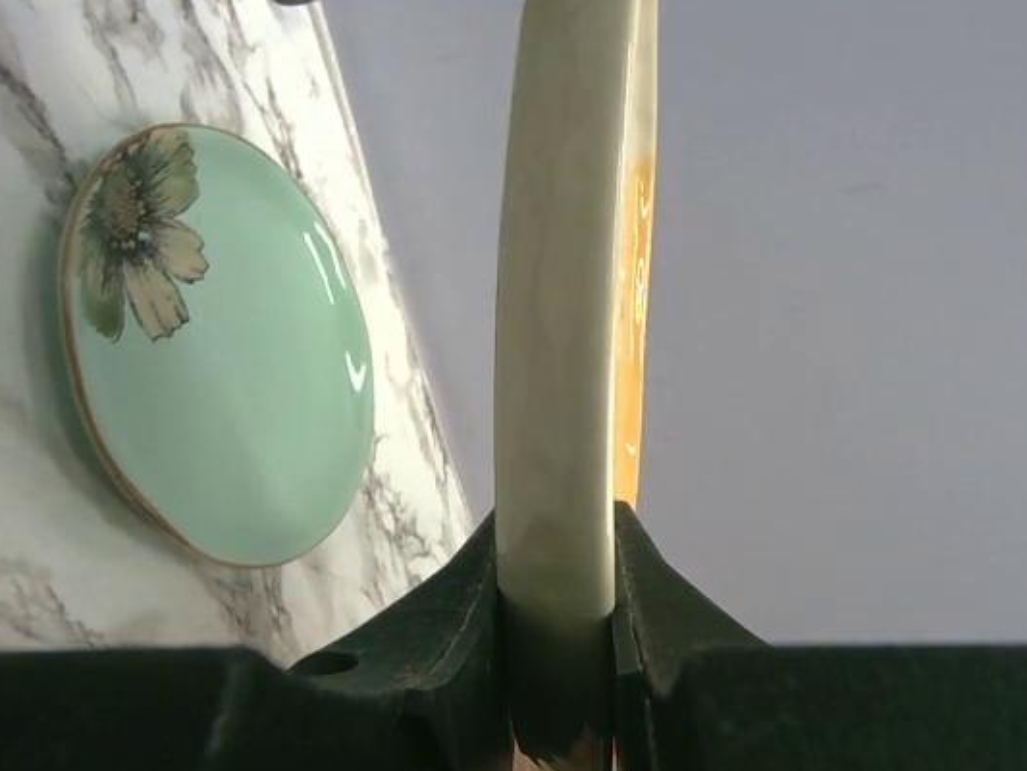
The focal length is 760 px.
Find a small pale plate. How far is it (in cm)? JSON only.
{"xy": [214, 326], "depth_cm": 34.3}
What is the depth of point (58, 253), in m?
0.277
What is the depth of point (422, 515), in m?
0.530
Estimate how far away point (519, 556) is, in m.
0.095
